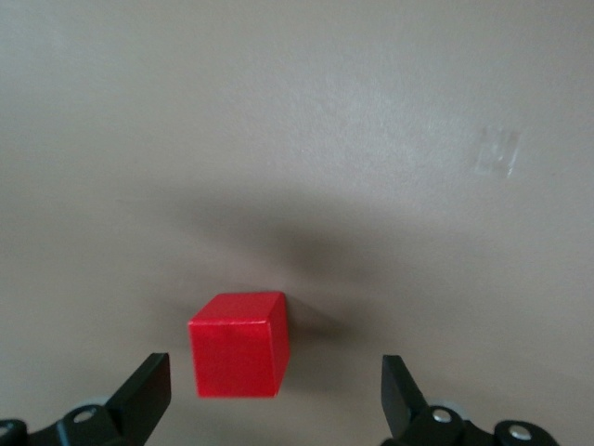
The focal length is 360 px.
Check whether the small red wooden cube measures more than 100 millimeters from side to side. no
